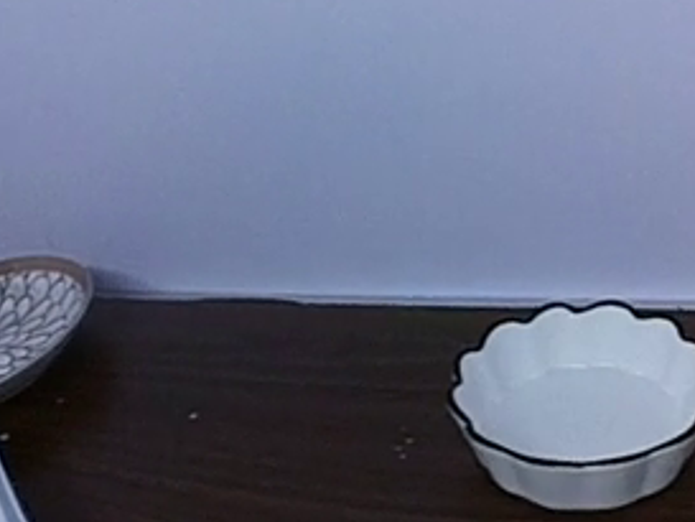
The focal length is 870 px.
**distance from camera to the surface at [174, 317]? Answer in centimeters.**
65.5cm

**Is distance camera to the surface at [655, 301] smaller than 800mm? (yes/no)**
yes

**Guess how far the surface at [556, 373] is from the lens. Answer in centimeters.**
48.6cm

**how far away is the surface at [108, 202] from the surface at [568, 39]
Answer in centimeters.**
39.0cm

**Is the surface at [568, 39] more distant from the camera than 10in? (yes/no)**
yes

